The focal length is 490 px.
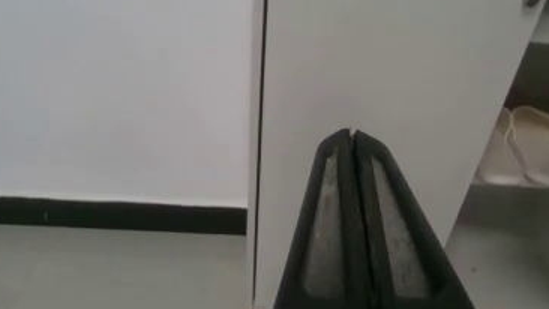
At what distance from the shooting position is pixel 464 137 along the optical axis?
50.4 centimetres

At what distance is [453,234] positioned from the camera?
2.748ft

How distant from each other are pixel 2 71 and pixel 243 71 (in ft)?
1.22

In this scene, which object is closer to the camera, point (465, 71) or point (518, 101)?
point (465, 71)

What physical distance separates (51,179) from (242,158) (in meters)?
0.35

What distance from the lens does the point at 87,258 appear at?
0.92 metres

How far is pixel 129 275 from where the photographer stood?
35.28 inches

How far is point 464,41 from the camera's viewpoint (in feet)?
1.43

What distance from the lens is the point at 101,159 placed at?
0.89m

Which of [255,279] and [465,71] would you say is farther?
[255,279]

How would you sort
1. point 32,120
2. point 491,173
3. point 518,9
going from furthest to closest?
point 32,120 > point 491,173 > point 518,9

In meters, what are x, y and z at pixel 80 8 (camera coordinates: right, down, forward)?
(-0.275, -0.207, 0.723)

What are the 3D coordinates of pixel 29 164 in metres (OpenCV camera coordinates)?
(-0.432, 0.018, 0.897)

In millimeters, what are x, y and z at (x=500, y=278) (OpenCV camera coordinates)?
(373, 205, 779)

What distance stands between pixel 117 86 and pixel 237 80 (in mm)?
190

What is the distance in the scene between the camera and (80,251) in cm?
92.9

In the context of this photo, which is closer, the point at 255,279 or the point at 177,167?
the point at 255,279

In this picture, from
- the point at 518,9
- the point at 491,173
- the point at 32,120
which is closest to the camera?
the point at 518,9

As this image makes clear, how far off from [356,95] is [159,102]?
43.6 cm

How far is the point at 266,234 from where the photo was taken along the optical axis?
0.58 metres

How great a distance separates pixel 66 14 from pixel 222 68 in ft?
0.76

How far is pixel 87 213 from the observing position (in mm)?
946

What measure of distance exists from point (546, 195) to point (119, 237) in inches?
30.88
